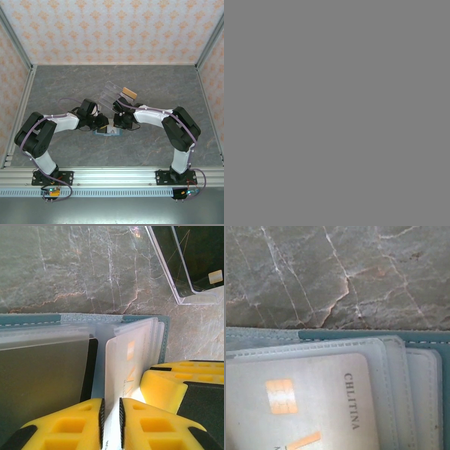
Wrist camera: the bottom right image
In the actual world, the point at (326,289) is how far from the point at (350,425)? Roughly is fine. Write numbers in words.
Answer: Four centimetres.
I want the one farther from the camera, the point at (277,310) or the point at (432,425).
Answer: The point at (277,310).
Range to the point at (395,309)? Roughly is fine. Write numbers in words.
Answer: Eight centimetres.
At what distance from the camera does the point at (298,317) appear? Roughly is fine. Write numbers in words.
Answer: Ten centimetres.
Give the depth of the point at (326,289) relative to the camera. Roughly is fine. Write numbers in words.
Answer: Nine centimetres.
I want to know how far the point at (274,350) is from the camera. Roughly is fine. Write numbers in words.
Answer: Nine centimetres.
